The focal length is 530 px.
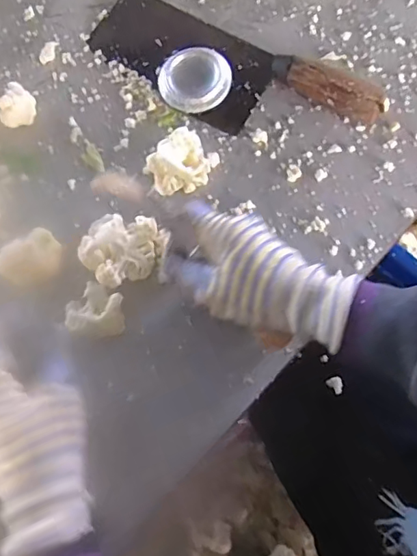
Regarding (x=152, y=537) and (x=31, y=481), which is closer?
(x=31, y=481)

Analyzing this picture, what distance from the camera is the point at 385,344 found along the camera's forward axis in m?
0.318

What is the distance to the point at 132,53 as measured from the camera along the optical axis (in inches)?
18.85

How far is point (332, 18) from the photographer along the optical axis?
19.25 inches

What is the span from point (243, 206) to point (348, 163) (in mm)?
98

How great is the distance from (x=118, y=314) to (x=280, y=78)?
0.249 m

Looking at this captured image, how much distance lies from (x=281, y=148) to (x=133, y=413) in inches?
9.79

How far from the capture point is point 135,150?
454 millimetres

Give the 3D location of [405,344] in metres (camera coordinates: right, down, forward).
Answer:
(0.116, 0.039, 0.310)

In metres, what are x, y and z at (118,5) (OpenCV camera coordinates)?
(-0.085, -0.257, 0.492)

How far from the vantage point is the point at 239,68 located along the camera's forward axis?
0.464m

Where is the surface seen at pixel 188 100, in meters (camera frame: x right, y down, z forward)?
(-0.017, -0.154, 0.453)

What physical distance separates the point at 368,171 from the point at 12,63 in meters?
0.335

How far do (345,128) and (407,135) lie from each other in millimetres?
53

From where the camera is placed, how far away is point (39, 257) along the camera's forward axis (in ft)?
1.328

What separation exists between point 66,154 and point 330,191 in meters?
0.227

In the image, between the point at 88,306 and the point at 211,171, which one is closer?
the point at 88,306

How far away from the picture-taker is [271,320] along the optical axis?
13.49 inches

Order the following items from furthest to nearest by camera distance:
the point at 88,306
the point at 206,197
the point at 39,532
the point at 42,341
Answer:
the point at 206,197 → the point at 88,306 → the point at 42,341 → the point at 39,532

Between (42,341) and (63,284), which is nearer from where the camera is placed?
(42,341)

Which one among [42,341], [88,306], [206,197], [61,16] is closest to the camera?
[42,341]

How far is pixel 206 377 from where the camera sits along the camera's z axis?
401 mm

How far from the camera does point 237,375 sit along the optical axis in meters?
0.399
